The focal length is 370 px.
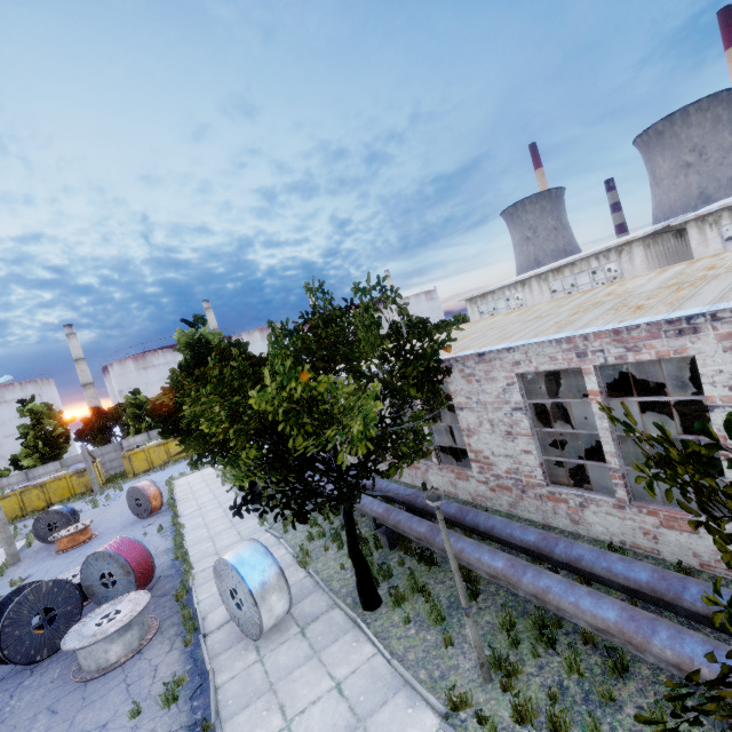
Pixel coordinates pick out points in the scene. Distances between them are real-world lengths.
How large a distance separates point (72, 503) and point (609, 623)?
41.6m

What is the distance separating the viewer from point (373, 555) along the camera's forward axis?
10961mm

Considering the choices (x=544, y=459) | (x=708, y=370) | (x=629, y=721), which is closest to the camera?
(x=629, y=721)

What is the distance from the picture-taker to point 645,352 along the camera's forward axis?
273 inches

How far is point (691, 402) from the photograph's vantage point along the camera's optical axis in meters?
15.1

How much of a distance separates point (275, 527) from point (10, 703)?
8.01 m

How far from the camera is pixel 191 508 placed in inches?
825

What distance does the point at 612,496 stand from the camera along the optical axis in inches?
329

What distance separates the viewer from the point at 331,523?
13750mm

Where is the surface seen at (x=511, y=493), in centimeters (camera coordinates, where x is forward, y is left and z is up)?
(1077, -429, -375)

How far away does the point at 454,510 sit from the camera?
31.6ft

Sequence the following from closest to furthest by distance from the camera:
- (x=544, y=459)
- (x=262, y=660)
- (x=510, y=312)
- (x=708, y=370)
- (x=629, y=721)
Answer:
(x=629, y=721) → (x=708, y=370) → (x=262, y=660) → (x=544, y=459) → (x=510, y=312)

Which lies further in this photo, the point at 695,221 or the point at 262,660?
the point at 695,221

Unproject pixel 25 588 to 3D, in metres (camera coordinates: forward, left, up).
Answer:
(11.13, 10.35, -6.77)

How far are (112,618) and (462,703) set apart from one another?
31.7ft

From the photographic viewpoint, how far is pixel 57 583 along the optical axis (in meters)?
11.2

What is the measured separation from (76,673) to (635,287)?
709 inches

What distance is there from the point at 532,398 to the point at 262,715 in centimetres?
1764

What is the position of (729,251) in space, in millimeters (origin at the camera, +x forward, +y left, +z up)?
(9750, -9674, 3062)

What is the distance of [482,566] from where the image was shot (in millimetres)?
7414

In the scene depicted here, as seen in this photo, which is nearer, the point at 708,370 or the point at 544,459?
the point at 708,370

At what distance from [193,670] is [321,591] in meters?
3.26
